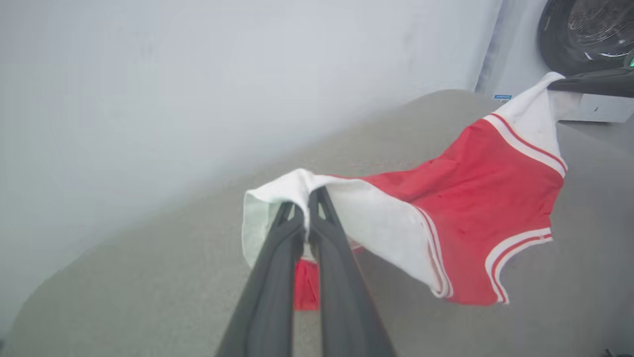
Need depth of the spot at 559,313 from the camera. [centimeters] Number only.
27.6
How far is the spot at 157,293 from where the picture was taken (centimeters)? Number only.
34.0
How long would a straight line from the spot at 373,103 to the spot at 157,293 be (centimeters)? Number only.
72.4
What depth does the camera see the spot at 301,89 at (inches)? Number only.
25.1
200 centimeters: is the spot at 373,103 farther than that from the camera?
No
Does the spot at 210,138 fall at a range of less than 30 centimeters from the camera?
No
